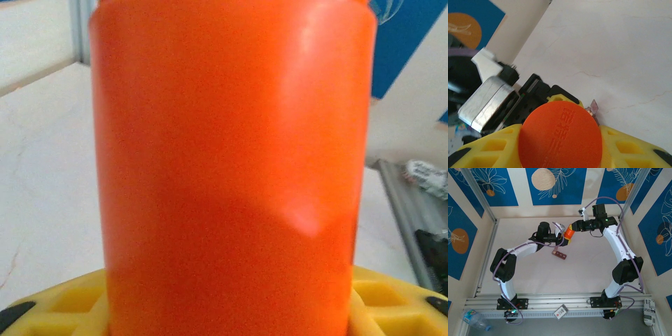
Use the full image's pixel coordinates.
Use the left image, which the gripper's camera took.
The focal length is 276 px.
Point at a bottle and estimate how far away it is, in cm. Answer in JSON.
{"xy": [231, 161], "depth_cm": 4.6}
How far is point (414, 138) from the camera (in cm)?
58.9
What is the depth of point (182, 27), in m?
0.043
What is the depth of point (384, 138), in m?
0.604
